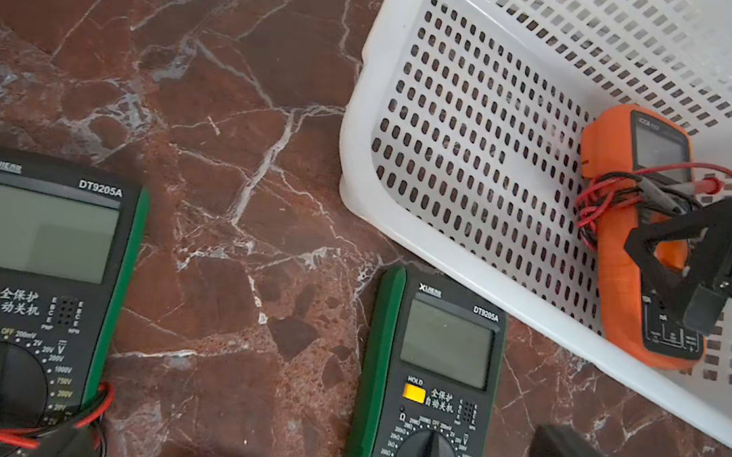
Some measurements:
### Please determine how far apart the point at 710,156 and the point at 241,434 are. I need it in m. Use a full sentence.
As the crow flies, the point at 710,156 to the point at 241,434 is 0.429 meters.

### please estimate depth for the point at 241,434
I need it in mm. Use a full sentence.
Relative to the camera, the point at 241,434 sits at a depth of 253 millimeters.

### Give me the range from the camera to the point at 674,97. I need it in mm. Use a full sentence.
Measured from the camera, the point at 674,97 is 399 millimeters away.

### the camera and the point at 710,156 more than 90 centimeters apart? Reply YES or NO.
NO

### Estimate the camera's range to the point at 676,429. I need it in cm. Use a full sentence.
Seen from the camera, the point at 676,429 lies at a depth of 41.0 centimeters.

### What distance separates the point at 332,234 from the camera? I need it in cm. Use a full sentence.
From where the picture was taken, the point at 332,234 is about 29.3 centimeters away.

